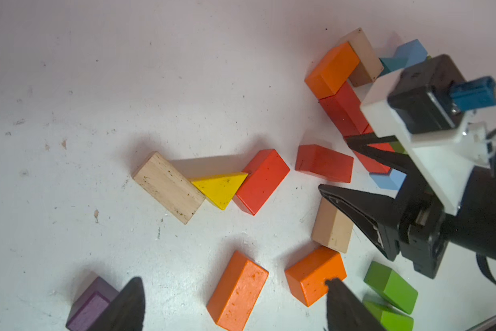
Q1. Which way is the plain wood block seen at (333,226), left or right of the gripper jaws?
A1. The answer is right.

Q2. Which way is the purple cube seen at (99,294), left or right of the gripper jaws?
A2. The answer is left.

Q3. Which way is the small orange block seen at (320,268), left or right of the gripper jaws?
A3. The answer is right.

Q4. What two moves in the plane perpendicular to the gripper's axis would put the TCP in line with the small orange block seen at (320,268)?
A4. Shift 9.5 cm right and 15.4 cm down.

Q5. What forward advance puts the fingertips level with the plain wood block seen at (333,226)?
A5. Around 16.3 cm to go.

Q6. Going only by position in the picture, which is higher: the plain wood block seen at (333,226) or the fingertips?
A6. The plain wood block seen at (333,226) is higher in the picture.

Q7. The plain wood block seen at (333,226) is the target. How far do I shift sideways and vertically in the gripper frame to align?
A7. It's 11.3 cm right and 12.5 cm down.

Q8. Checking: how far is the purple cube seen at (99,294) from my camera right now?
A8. Around 20.7 cm.

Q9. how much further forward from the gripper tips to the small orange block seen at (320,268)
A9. That'd be 13.6 cm.

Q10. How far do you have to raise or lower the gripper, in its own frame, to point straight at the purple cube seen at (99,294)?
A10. You'd move 10.4 cm down.

